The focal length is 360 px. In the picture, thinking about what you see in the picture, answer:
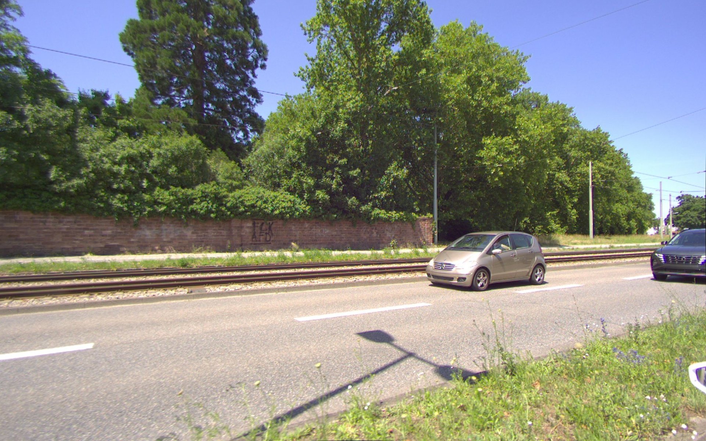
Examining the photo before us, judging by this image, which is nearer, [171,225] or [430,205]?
[171,225]

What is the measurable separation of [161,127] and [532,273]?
22.4 metres

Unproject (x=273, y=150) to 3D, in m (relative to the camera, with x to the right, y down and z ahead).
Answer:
(-5.64, -4.78, 24.83)

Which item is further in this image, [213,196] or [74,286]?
[213,196]

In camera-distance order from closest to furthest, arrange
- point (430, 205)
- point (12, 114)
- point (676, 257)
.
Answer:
1. point (676, 257)
2. point (12, 114)
3. point (430, 205)

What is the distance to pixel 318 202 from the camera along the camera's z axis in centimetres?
2357

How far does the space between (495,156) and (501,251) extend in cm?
2052

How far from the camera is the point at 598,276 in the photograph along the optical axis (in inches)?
467

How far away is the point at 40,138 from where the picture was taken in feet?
55.0

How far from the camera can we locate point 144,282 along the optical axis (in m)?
8.84

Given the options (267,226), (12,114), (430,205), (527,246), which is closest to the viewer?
(527,246)

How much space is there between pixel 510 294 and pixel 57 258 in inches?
608

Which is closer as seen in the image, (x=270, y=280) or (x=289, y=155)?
(x=270, y=280)

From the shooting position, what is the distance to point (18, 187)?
1650 cm

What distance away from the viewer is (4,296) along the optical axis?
23.6 ft

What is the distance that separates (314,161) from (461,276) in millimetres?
15275

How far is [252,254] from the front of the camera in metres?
16.8

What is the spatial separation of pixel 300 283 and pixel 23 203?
15879 mm

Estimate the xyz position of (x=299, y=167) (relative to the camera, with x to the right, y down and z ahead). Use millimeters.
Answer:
(-3885, -3648, 24785)

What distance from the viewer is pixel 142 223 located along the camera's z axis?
754 inches

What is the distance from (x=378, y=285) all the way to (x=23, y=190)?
17.6m

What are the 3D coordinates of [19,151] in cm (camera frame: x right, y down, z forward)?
(-1496, -308, 1611)

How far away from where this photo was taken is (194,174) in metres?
23.2
